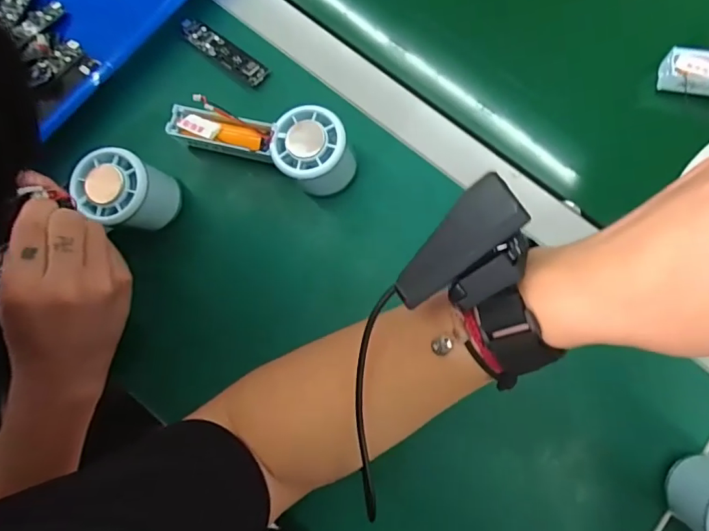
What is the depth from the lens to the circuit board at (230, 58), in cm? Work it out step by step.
Opposite edges: (181, 22), (265, 80)
True size parallel to the image plane ≈ 9.3 cm
Size in pixels = √((265 − 181)² + (80 − 22)²) = 102 px
Focal length ≈ 480 px
Distance from the camera = focal length × true size / size in pixels = 480 × 9.3 / 102 = 43.8 cm
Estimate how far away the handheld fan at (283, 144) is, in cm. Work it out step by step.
Opposite edges: (175, 104), (353, 178)
True size parallel to the image plane ≈ 15.6 cm
Size in pixels = √((353 − 175)² + (178 − 104)²) = 193 px
Distance from the camera = focal length × true size / size in pixels = 480 × 15.6 / 193 = 38.8 cm
